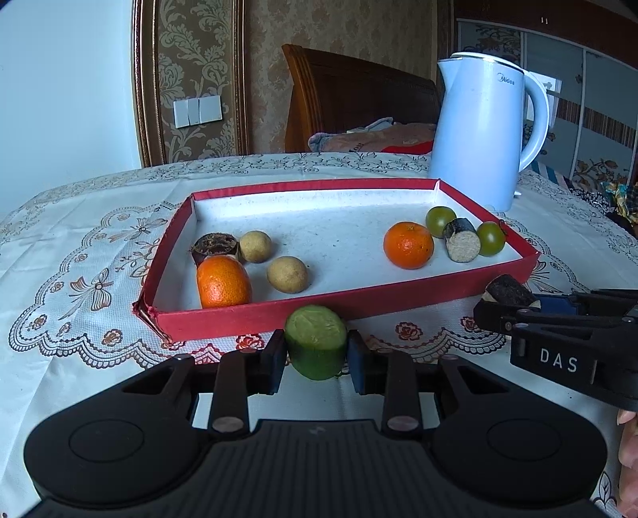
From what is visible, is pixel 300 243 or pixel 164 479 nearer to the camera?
pixel 164 479

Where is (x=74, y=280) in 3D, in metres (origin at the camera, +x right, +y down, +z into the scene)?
(-0.246, 0.015, 0.232)

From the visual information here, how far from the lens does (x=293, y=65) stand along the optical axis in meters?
1.024

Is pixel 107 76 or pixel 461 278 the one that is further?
pixel 107 76

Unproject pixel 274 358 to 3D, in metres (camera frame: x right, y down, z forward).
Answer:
(-0.016, 0.036, 0.112)

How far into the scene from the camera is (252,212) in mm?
336

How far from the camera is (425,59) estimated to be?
2.001 meters

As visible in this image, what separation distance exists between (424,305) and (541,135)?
0.416 meters

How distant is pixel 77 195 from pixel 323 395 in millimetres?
594

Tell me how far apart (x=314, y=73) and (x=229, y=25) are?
443mm

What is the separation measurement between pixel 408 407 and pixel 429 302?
0.516ft

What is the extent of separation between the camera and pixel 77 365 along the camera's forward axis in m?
0.152

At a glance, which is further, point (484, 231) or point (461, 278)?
point (484, 231)

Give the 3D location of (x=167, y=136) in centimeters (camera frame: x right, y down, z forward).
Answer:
(-46.5, -40.4, 79.2)

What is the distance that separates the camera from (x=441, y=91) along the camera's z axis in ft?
7.614

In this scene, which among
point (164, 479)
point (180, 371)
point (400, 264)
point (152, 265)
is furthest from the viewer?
point (400, 264)

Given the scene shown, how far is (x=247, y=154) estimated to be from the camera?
1.065m

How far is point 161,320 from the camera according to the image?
0.159m

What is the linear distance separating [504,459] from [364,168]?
1.756 ft

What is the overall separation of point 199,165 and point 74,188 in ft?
1.075

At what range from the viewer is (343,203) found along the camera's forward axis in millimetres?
356

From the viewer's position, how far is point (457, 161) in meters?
0.382

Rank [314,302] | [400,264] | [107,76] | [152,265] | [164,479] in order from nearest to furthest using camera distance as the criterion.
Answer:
1. [164,479]
2. [314,302]
3. [152,265]
4. [400,264]
5. [107,76]
